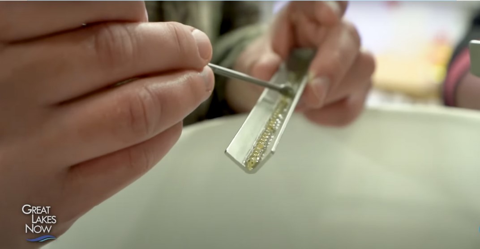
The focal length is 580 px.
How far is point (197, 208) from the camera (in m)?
0.287
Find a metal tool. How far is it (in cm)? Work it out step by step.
Pixel: (270, 114)
Edges: (240, 167), (308, 49)
Size in pixels = sqrt((308 - 240)^2 + (167 - 49)^2) = 136 px
Physical size: about 5.4 cm
Distance = focal length * physical size / size in pixels = 580 * 5.4 / 136 = 23.0 cm
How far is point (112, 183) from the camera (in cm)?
20.6
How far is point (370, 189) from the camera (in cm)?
32.0
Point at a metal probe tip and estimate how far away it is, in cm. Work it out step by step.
Pixel: (250, 79)
Edges: (208, 65), (293, 92)
Size in pixels = sqrt((293 - 208)^2 + (92 - 65)^2) = 89 px
Physical size: about 3.6 cm
Distance = focal length * physical size / size in pixels = 580 * 3.6 / 89 = 23.5 cm
